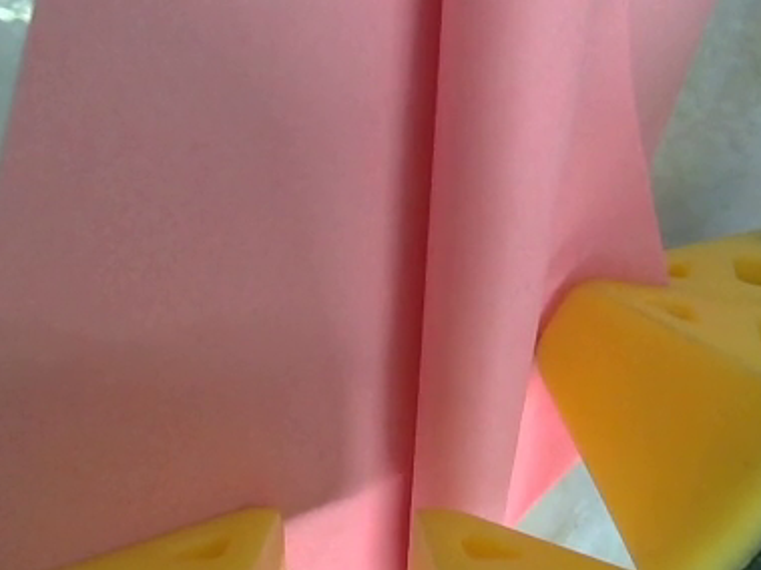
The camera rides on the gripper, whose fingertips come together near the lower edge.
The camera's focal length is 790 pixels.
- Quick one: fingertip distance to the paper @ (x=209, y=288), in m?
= 0.040
